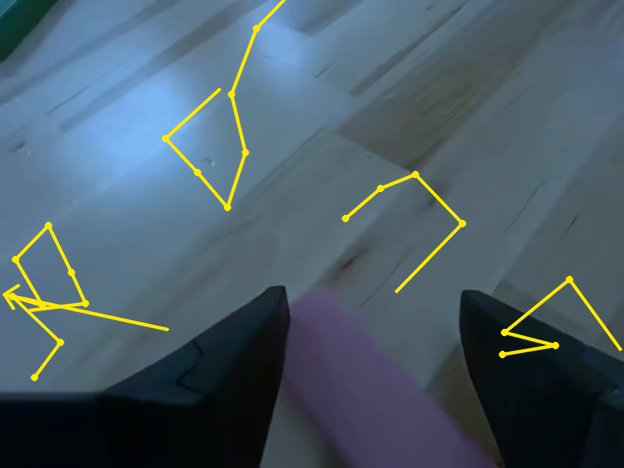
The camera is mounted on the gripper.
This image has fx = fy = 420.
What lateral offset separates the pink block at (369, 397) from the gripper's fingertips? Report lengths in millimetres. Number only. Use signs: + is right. -3
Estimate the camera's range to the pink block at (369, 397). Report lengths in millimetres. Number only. 97
